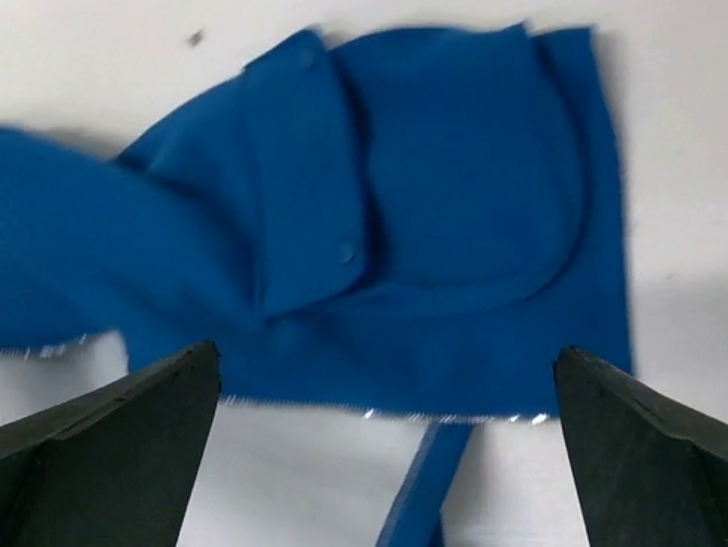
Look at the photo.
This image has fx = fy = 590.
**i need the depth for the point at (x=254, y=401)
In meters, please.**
roughly 0.352 m

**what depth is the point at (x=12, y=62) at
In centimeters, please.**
roughly 50.9 cm

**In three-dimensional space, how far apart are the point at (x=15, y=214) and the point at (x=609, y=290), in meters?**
roughly 0.395 m

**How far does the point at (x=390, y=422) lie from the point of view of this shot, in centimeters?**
roughly 33.4 cm

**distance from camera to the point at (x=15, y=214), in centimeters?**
roughly 42.2 cm

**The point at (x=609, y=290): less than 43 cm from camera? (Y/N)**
Y

